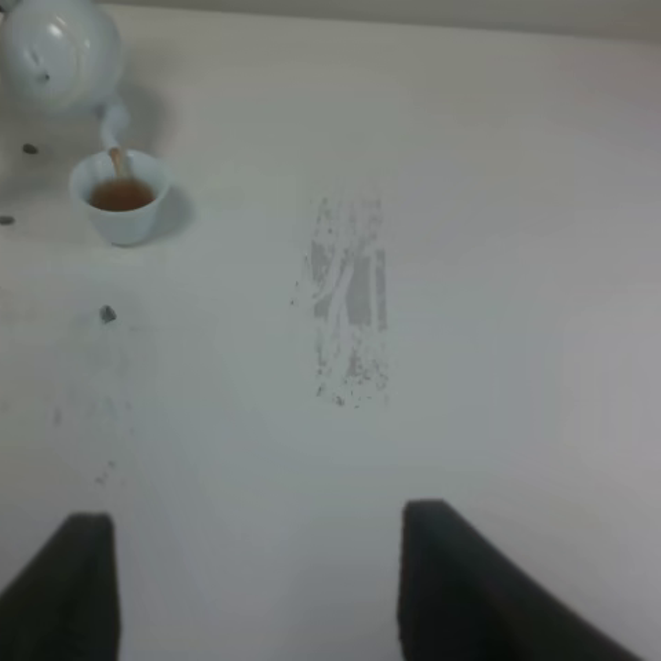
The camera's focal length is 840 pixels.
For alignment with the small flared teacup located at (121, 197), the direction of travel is left.
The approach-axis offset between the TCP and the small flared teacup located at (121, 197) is 16 inches.
